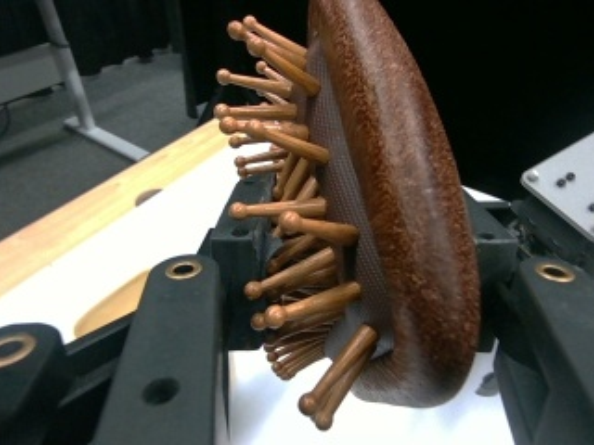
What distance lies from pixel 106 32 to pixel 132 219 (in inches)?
79.04

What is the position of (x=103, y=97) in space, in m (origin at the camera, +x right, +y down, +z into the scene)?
(-0.960, -0.623, 2.046)

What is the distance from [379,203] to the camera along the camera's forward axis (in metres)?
0.068

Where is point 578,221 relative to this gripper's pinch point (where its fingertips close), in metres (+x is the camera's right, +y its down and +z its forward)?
(0.145, -0.003, 0.110)

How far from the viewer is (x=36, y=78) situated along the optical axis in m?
1.546

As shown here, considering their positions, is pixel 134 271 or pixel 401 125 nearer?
pixel 401 125

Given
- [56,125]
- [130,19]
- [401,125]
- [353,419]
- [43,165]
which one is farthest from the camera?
[130,19]

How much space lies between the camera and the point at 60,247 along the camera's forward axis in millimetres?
473

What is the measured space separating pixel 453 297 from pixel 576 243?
0.730 ft

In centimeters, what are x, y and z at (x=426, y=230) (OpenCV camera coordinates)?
(2.1, 0.1, 6.4)

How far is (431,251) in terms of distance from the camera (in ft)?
0.209

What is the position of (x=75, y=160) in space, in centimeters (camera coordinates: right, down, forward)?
(-89.4, -25.1, 166.9)

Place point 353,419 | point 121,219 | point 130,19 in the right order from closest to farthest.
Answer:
point 353,419, point 121,219, point 130,19

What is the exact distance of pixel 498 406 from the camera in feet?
1.101

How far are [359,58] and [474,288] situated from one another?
0.045m

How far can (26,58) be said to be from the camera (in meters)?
1.490

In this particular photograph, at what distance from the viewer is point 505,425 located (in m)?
0.325

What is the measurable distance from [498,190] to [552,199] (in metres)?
0.471

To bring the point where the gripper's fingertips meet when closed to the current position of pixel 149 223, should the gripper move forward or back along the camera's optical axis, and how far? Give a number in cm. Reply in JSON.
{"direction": "forward", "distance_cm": 37.5}

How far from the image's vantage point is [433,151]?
0.216 ft

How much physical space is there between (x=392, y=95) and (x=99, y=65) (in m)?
2.455

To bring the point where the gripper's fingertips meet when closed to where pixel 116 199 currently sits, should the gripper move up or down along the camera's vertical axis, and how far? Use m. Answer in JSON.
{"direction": "up", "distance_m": 0.032}

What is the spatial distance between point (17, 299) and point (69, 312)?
2.18 inches

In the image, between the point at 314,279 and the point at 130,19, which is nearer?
the point at 314,279

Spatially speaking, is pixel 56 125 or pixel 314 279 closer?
pixel 314 279

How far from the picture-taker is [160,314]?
0.067 m

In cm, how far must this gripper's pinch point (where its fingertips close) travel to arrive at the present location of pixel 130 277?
37.0
